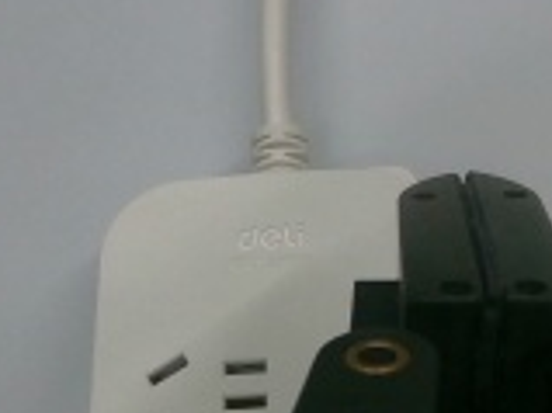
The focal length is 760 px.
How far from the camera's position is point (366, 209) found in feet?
0.500

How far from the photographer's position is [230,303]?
0.486ft

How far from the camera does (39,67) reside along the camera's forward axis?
217 mm

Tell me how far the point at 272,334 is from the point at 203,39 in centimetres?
10.0

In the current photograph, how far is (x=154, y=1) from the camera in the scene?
22.1 centimetres

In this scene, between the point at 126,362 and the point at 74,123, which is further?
the point at 74,123

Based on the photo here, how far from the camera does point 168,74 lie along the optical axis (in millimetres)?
210

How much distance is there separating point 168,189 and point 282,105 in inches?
1.40

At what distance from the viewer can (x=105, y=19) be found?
0.724 ft

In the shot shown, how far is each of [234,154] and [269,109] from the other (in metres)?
0.022

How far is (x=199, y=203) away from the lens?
15.9 centimetres

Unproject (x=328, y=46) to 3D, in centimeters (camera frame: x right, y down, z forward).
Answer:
(1.5, -4.3, 20.8)

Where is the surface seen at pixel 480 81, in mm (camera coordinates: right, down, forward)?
(54, -33, 196)

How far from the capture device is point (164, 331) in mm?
147

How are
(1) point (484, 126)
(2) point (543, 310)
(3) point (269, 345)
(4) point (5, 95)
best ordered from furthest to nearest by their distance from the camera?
(4) point (5, 95) → (1) point (484, 126) → (3) point (269, 345) → (2) point (543, 310)

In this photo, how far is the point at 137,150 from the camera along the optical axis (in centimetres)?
20.0

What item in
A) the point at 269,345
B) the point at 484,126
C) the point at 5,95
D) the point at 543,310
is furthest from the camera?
the point at 5,95

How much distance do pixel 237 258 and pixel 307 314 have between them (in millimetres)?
18

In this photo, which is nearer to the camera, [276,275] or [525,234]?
[525,234]

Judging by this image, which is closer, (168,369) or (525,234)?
(525,234)

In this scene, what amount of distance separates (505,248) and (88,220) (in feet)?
0.420

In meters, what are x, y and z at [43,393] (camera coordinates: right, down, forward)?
(-0.051, 0.042, 0.176)

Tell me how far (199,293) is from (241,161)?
2.10 inches
